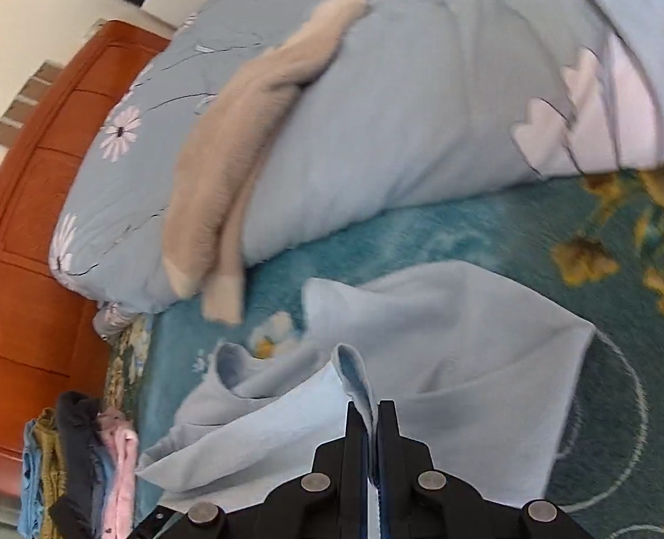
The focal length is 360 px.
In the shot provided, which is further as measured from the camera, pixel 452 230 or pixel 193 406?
pixel 193 406

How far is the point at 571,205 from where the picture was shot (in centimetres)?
14.4

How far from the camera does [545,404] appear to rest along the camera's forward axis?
0.362 ft

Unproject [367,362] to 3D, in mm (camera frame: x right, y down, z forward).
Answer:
(18, 49, 184)

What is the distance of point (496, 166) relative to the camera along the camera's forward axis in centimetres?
16.7

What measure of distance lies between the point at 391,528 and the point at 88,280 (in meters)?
0.809

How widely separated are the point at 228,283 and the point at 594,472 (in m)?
0.326

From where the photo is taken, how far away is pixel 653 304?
101 mm

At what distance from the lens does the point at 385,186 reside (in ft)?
0.706

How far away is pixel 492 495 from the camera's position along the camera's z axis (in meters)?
0.109

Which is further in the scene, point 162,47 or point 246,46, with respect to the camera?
point 162,47

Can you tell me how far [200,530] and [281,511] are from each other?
19mm

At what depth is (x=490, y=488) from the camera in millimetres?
111

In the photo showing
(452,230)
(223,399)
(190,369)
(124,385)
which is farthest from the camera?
(124,385)

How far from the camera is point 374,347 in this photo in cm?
18.3

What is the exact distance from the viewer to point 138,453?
19.95 inches

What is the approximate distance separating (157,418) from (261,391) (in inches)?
13.43

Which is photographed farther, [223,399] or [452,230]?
[223,399]

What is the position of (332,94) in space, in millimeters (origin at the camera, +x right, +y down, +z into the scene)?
(-2, -151, 280)

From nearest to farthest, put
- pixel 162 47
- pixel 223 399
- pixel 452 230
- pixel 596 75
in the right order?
pixel 596 75, pixel 452 230, pixel 223 399, pixel 162 47

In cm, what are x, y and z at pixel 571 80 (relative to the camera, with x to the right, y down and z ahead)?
(11.1, -9.8, 12.7)

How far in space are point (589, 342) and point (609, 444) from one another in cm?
4.4

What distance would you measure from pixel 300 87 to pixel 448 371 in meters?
0.307
